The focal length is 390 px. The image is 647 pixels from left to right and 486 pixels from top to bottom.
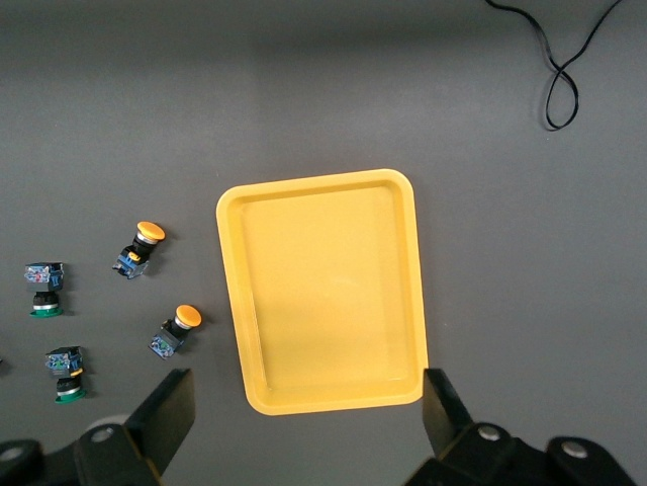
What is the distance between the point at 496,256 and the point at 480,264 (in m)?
0.025

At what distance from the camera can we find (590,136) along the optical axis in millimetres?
519

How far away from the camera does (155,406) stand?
123 millimetres

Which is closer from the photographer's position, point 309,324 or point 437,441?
point 437,441

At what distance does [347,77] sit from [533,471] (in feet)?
1.680

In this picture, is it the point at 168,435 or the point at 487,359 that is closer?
the point at 168,435

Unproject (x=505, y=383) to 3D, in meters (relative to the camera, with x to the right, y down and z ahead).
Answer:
(0.268, 0.207, 0.580)

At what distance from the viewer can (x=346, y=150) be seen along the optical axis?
1.767 ft

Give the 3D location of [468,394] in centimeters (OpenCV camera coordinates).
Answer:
(21.4, 22.5, 58.6)

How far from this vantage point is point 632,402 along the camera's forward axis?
0.574 metres

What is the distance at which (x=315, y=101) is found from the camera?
53.1 centimetres

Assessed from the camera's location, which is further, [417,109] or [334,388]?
[334,388]

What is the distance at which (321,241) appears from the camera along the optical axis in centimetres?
55.7

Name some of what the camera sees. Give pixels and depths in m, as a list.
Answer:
- yellow tray (324,294): 0.570 m

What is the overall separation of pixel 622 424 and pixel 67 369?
0.837 m

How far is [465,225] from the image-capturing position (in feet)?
1.792

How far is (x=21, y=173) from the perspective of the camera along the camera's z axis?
0.569 metres

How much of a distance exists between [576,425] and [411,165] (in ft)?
1.523
